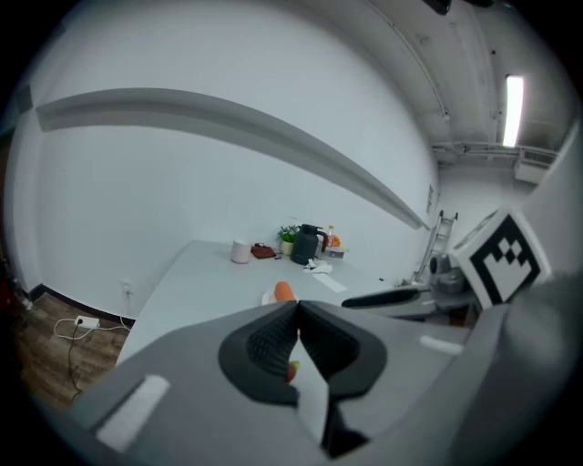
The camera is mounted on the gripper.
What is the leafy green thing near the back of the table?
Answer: A potted plant
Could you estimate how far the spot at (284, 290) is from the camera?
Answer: Roughly 37.5 cm.
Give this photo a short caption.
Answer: Robot gripper facing a white table with assorted items
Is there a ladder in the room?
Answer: Yes, there is.
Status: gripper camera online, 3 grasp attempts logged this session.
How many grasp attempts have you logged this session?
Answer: I have logged 3 grasp attempts this session.
